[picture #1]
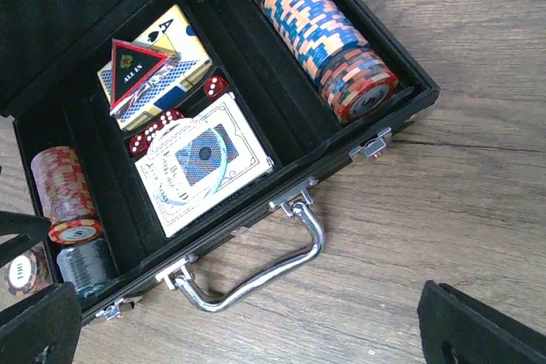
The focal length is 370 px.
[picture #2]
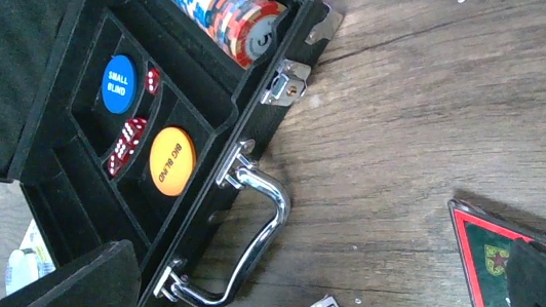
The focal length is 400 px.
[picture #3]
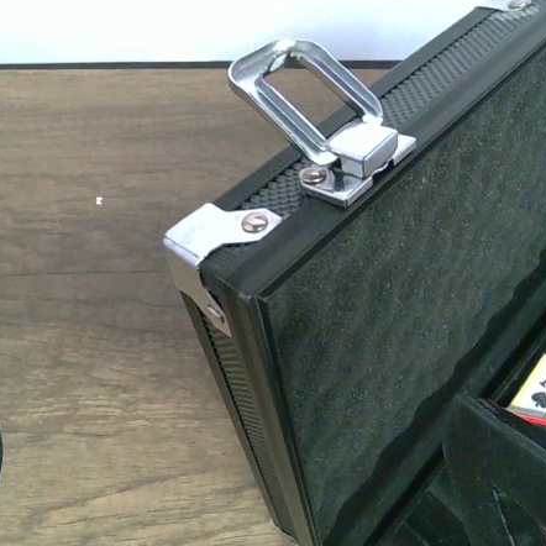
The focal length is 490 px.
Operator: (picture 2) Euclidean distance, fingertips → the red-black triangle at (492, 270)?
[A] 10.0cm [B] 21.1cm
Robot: [A] 10.0cm
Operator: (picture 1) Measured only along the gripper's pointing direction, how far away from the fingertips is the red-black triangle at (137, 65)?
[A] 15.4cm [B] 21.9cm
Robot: [B] 21.9cm
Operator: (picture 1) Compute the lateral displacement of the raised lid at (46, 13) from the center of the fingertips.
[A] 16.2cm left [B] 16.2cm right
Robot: [A] 16.2cm left
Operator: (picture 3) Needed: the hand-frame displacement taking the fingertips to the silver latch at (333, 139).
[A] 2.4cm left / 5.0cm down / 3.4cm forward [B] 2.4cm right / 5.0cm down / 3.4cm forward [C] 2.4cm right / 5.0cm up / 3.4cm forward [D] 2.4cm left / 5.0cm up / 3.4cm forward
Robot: [C] 2.4cm right / 5.0cm up / 3.4cm forward
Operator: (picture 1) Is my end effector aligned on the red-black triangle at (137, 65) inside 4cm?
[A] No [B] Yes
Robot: [A] No
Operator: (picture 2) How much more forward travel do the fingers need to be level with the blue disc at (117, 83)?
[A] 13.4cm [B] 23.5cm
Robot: [B] 23.5cm
